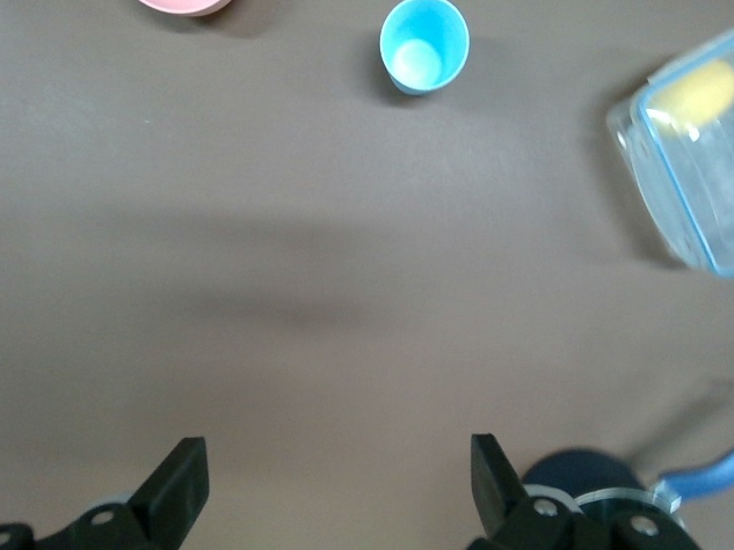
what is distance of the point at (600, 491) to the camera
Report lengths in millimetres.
459
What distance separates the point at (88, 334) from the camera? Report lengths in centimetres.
52.9
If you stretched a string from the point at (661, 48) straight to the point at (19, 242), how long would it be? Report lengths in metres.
0.726
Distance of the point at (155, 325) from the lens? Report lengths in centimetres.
52.6
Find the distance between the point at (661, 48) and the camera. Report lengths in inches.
17.8
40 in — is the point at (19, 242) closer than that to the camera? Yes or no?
yes
